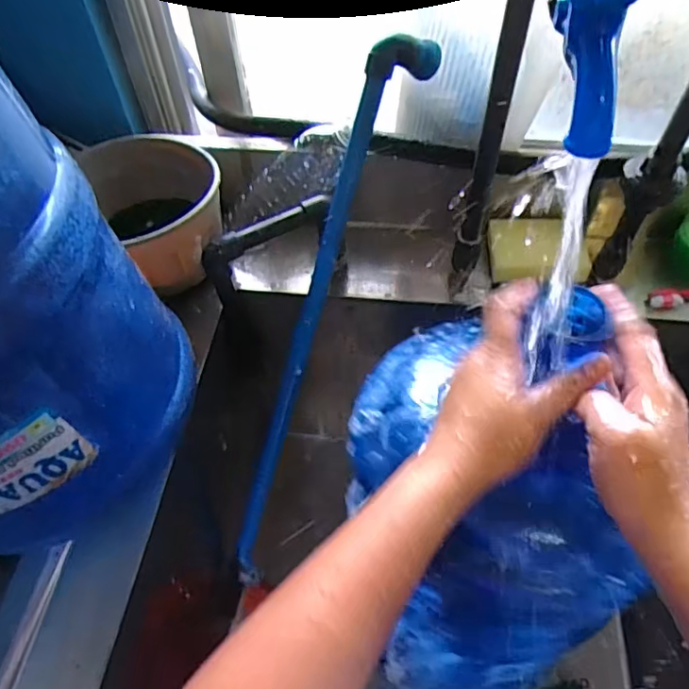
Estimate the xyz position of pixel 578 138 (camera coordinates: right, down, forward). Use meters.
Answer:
(0.103, -0.091, 0.251)

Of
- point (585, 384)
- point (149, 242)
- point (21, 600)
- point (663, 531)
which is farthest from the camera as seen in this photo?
point (149, 242)

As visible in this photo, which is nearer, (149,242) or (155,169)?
(149,242)

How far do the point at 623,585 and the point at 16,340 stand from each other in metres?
0.402

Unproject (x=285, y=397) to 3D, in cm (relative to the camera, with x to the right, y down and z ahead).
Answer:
(-6.6, 6.0, 64.1)

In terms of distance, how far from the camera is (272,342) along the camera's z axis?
70.4 centimetres

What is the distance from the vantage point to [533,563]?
0.370 m

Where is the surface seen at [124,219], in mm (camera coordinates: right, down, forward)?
(-245, -139, 637)

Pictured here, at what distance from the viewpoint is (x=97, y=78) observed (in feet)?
1.989

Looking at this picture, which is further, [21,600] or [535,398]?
[21,600]

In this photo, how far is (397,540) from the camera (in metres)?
0.316

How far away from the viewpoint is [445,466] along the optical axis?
1.108ft

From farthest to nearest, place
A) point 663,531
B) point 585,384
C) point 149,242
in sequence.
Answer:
point 149,242 → point 585,384 → point 663,531

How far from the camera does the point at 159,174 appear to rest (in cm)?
63.2

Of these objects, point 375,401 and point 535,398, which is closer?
point 535,398

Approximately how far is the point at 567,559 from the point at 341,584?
16.2 centimetres

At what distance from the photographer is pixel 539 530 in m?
0.368

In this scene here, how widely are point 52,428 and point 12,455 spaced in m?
0.027

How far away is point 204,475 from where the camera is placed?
712mm

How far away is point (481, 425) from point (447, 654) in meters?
0.279

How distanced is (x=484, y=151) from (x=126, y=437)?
374mm

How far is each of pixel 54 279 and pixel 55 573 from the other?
27.0cm

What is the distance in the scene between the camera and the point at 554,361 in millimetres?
329
